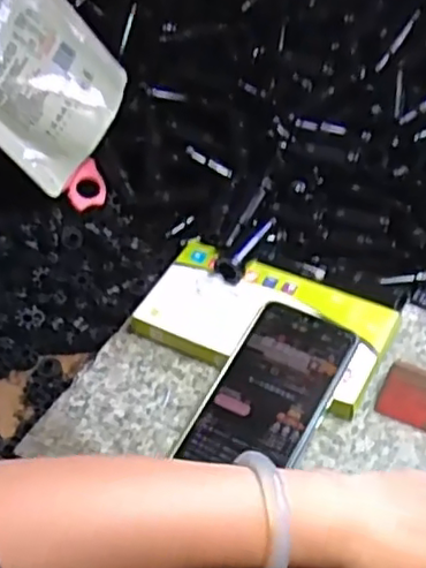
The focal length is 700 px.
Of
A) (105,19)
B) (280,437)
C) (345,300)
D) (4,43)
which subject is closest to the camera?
(280,437)

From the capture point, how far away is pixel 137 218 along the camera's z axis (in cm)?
63.9

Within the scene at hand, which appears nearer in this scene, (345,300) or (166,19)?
(345,300)

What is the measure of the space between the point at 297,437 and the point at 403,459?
75 mm

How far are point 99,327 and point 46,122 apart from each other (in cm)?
17.5

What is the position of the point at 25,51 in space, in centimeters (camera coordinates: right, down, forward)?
(-15.0, -18.1, 60.5)

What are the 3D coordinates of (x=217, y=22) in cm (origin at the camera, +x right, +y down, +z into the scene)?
(0.4, -24.0, 71.5)

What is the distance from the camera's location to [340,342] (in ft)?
1.58

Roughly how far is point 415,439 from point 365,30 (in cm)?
37.0

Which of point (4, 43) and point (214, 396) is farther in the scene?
point (4, 43)

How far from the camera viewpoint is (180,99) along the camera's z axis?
680 mm

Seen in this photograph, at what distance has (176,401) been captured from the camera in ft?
1.64

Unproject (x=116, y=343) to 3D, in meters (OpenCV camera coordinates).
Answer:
(-0.074, 0.047, 0.539)

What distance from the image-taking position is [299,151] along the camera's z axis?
0.61m

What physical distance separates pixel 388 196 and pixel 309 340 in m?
0.17

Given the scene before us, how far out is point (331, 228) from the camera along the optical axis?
1.971 ft

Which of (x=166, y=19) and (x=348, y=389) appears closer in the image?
(x=348, y=389)

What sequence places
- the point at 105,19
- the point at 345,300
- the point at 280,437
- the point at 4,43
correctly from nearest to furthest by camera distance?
the point at 280,437 → the point at 345,300 → the point at 4,43 → the point at 105,19

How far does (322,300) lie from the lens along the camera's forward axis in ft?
1.76

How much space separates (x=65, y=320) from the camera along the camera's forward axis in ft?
1.87

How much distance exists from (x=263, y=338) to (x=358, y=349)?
0.07 metres

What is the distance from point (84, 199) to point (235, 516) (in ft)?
1.27

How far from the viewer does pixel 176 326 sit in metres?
0.53
